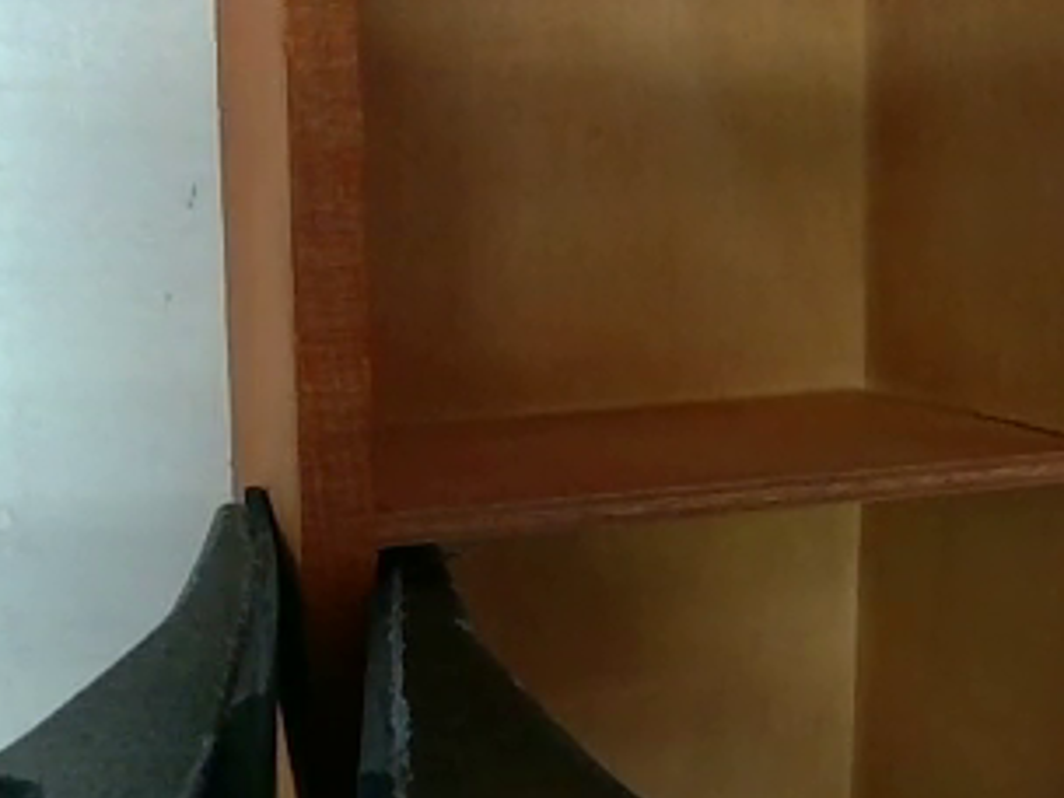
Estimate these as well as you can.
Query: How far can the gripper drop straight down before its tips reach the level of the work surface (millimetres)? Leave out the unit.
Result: 24
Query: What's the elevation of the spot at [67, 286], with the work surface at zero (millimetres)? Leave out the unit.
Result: 0
